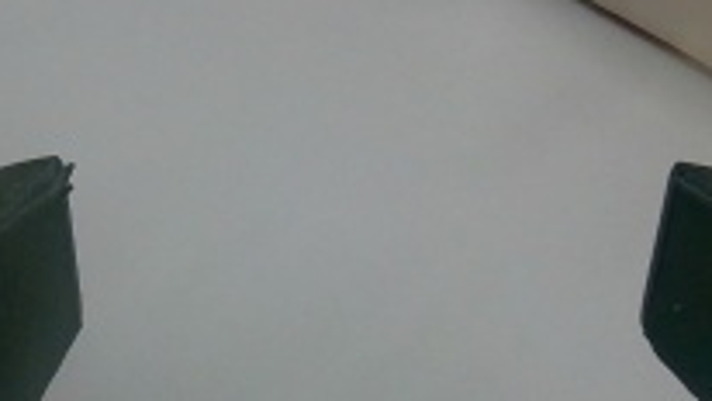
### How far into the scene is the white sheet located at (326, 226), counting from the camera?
roughly 24.4 cm

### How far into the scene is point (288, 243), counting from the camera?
roughly 23.6 cm

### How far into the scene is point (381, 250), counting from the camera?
roughly 24.1 cm

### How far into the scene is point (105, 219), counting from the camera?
roughly 23.0 cm

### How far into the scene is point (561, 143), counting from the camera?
roughly 29.7 cm

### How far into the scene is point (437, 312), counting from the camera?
roughly 22.6 cm

